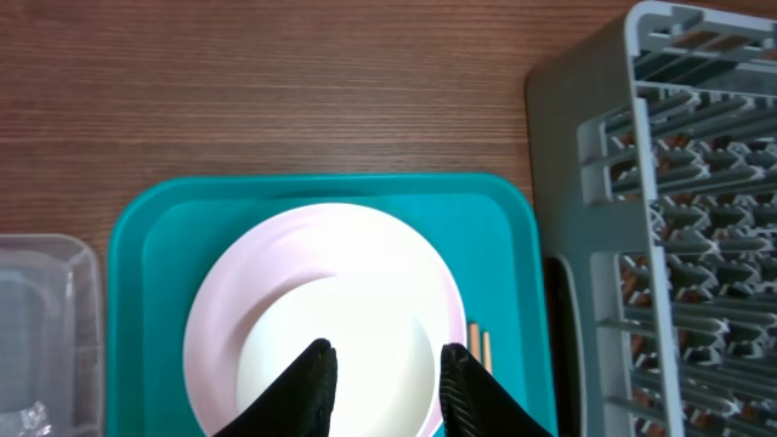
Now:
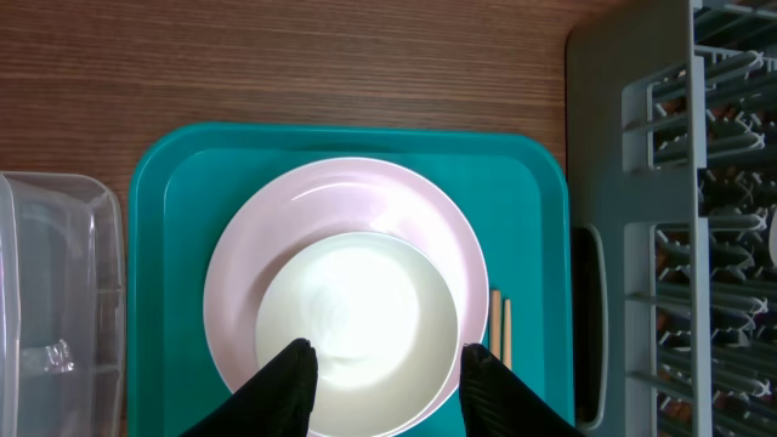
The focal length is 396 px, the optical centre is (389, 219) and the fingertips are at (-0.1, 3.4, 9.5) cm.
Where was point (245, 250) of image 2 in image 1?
[225, 299]
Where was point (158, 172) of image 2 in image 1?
[136, 228]
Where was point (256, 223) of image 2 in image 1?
[235, 273]
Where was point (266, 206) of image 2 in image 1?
[244, 255]
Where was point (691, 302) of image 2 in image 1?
[655, 327]
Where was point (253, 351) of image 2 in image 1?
[234, 400]
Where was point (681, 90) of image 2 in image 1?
[630, 127]
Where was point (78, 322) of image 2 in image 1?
[55, 382]
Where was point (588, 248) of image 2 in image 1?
[560, 276]
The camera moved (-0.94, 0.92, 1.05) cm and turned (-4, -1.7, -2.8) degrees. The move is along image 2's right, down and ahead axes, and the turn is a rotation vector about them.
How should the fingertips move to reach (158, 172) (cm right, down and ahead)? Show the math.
In image 1: (136, 228)
Lens distortion: small
Corrected for the turn = (136, 228) rotated by (4, 1.7, 2.8) degrees = (152, 189)
Parallax in y = 189 − 172 = 17 px
Pixels from centre = 189 − 219 = -30 px
Depth = (focal length × move down − pixels from centre × move ahead) / parallax = (396 × 0.92 − (-30) × 1.05) / 17 = (364.32 − (-31.5)) / 17 = 395.82 / 17 = 23.3 cm
Right of the camera = (x − centre x) × depth / focal length = (158 − 389) × 23.3 / 396 = -13.6 cm
Down from the camera = (y − centre y) × depth / focal length = (172 − 219) × 23.3 / 396 = -2.8 cm
Offset = (right, down, depth) − fingertips = (-13.6, -2.8, 23.3) − (-0.1, 3.4, 9.5) = (-13.5, -6.2, 13.8) cm
Is that point where the fingertips would close? no
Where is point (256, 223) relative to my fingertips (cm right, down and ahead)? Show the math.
In image 1: (235, 273)
Lens distortion: small
Corrected for the turn = (235, 273) rotated by (4, 1.7, 2.8) degrees = (248, 237)
Parallax in y = 237 − 223 = 14 px
Pixels from centre = 237 − 219 = 18 px
Depth = (focal length × move down − pixels from centre × move ahead) / parallax = (396 × 0.92 − 18 × 1.05) / 14 = (364.32 − 18.9) / 14 = 345.42 / 14 = 24.7 cm
Right of the camera = (x − centre x) × depth / focal length = (256 − 389) × 24.7 / 396 = -8.3 cm
Down from the camera = (y − centre y) × depth / focal length = (223 − 219) × 24.7 / 396 = 0.2 cm
Offset = (right, down, depth) − fingertips = (-8.3, 0.2, 24.7) − (-0.1, 3.4, 9.5) = (-8.2, -3.2, 15.2) cm
Is that point where the fingertips would close? no
